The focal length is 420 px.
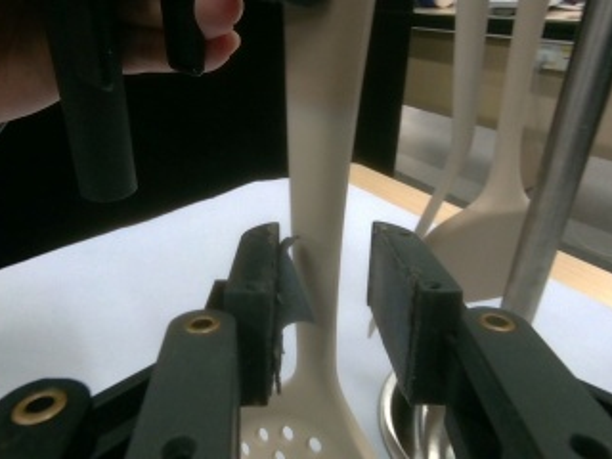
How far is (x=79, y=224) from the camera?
1.008 m

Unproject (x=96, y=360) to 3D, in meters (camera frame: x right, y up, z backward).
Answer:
(-0.184, -0.115, -0.356)

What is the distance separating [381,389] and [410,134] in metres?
1.957

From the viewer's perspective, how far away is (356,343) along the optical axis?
0.372 m

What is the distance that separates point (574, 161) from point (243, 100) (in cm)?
93.9

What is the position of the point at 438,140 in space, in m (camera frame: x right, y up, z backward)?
(0.672, 0.452, -2.139)

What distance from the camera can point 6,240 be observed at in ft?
3.135

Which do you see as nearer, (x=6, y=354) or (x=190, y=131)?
(x=6, y=354)

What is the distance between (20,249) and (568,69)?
114.3 centimetres

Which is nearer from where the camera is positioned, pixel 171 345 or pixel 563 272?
pixel 171 345

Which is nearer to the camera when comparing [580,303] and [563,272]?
[580,303]

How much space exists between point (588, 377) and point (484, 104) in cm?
150.0

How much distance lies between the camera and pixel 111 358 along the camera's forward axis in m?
0.357

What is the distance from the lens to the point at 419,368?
78mm

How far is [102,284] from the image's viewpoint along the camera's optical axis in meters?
0.440

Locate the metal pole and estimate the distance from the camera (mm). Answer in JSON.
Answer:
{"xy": [572, 144], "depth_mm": 184}

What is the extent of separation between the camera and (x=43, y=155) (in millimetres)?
907

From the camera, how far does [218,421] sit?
51 millimetres
